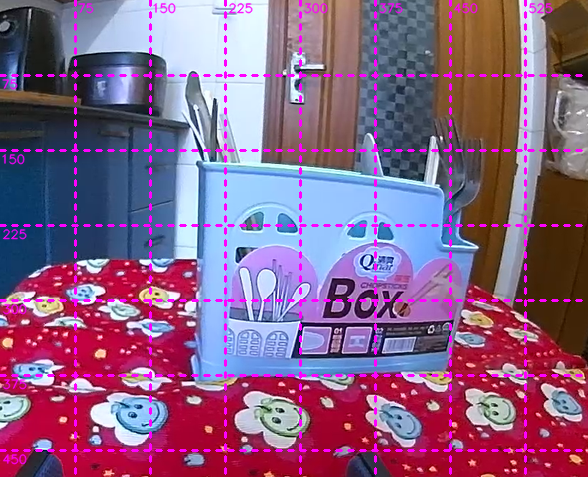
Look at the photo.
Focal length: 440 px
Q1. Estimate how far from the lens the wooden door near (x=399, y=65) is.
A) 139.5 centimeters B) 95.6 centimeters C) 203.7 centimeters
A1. A

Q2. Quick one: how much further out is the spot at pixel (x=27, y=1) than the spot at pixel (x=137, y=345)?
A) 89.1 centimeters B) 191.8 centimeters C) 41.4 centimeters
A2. A

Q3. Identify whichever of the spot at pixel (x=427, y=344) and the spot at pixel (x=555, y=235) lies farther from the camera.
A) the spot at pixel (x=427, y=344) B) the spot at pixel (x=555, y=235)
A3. B

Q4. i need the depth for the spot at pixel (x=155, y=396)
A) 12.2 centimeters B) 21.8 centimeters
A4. B

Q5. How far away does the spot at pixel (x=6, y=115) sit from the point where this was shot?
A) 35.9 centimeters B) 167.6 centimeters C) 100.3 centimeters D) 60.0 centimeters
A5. D

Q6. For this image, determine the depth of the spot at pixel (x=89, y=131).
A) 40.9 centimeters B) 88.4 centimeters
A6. B

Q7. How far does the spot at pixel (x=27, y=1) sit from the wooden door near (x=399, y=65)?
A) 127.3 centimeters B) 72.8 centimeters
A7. A

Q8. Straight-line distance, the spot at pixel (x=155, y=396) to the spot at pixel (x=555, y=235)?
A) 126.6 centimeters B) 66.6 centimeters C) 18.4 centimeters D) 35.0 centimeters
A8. A

